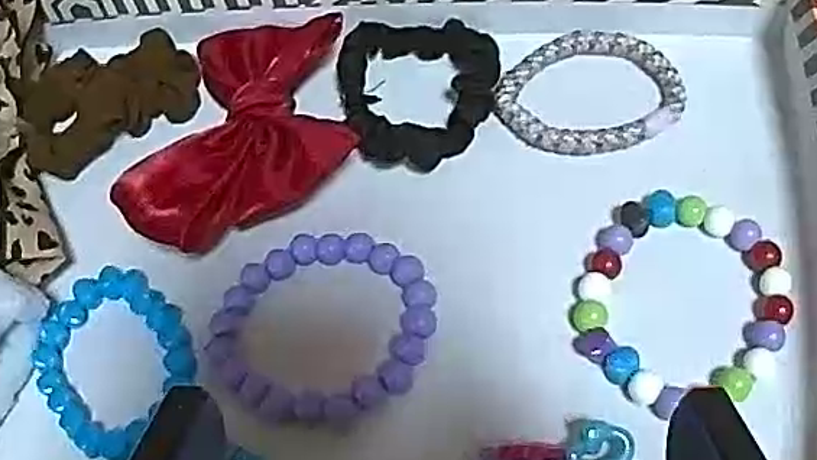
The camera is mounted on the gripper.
To fit around the black scrunchie, the fingers should spread 5.3 centimeters.
The distance separating the black scrunchie seen at <420, 148> and the red velvet bow seen at <250, 167> is roughly 5.6 centimeters.
The z-distance from the camera to the black scrunchie is 29.4 centimeters.
The distance from the camera to the red velvet bow comes out to 28.4 centimeters.
